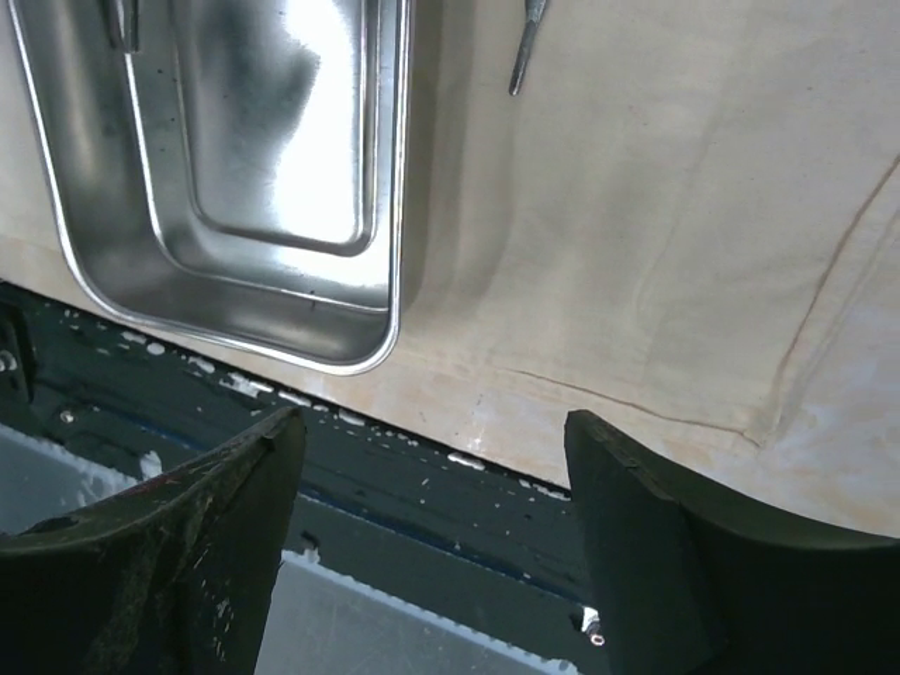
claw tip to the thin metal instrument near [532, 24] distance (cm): 13.6
